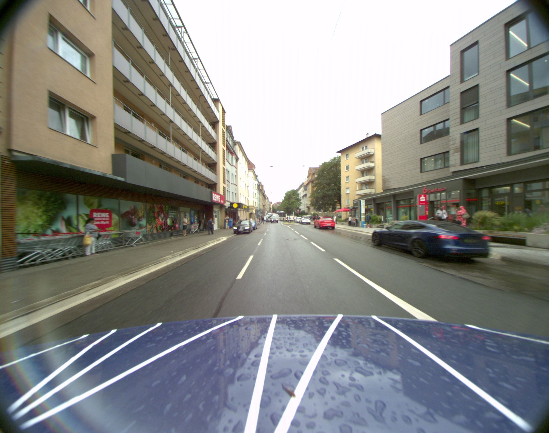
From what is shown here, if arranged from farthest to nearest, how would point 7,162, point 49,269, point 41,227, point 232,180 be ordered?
point 232,180 > point 41,227 > point 49,269 > point 7,162

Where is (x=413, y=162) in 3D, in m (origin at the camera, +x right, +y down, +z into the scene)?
(17.43, -7.13, 24.27)

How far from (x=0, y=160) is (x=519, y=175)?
79.6 feet

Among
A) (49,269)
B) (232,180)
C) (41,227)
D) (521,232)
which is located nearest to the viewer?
(49,269)

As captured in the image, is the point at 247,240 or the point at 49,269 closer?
the point at 49,269

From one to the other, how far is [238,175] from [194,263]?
105ft

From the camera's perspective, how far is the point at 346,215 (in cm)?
4677

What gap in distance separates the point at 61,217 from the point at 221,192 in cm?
1788

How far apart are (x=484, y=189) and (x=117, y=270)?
23.2 m

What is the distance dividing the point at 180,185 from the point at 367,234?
16229 mm

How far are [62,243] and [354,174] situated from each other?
153ft

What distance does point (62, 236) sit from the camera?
25.5 ft

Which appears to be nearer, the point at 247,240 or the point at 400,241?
the point at 400,241

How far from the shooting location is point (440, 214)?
1474cm

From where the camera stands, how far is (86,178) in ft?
23.5

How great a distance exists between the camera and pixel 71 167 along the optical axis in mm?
7016

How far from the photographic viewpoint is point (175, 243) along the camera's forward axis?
1228 cm

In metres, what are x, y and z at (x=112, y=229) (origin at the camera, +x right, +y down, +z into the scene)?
(-8.58, 0.56, 10.17)

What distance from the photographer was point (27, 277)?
546cm

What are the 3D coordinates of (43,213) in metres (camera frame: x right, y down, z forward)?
(-8.63, -0.21, 7.17)

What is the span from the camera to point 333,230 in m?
23.4

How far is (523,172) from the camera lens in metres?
12.2
